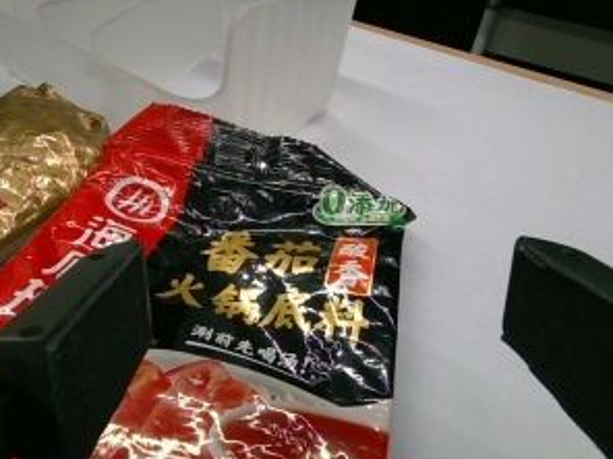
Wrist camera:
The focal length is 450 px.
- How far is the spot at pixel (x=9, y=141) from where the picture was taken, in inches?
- 8.0 inches
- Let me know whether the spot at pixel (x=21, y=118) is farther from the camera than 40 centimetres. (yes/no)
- No
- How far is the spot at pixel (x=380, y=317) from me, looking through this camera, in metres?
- 0.159 metres
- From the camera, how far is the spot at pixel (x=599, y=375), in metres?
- 0.073 metres
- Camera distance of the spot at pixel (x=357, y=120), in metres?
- 0.311 metres
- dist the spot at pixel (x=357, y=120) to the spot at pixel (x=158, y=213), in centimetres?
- 16.9 centimetres
